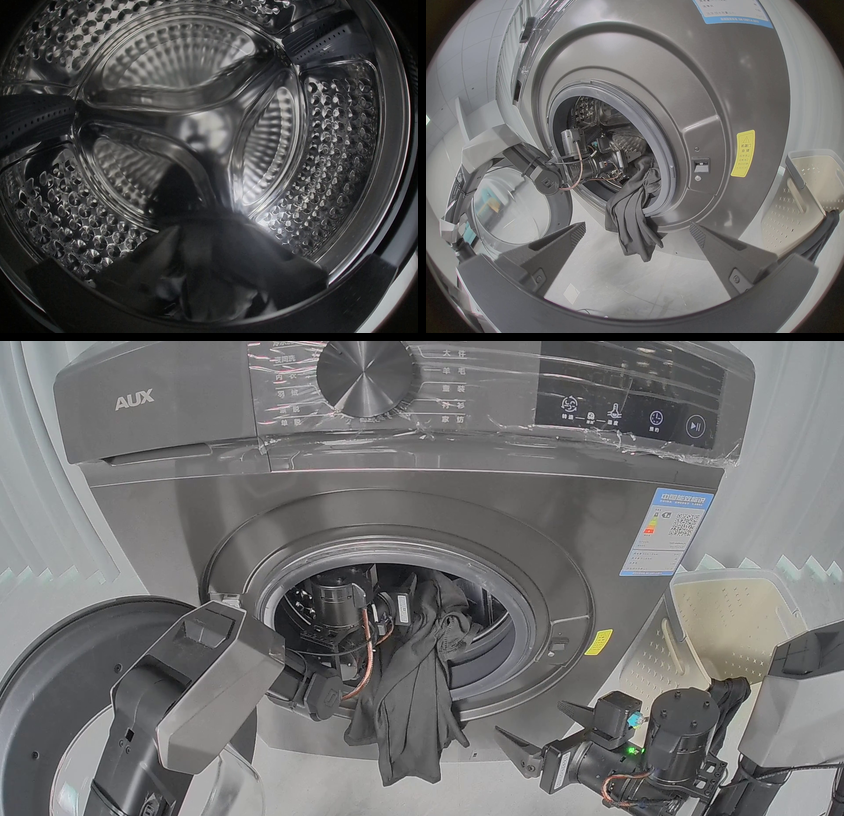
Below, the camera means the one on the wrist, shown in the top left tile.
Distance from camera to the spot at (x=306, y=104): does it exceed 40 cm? nope
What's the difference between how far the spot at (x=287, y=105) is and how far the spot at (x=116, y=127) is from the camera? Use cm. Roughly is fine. Around 5 cm deeper.
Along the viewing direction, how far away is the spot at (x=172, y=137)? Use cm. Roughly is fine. 17 cm or so.
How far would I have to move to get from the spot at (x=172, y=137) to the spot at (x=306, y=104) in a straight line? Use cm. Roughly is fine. I get 30 cm.
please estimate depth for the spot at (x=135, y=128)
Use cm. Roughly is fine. 16 cm from the camera.
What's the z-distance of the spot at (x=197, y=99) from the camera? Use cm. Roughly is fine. 16 cm, roughly.
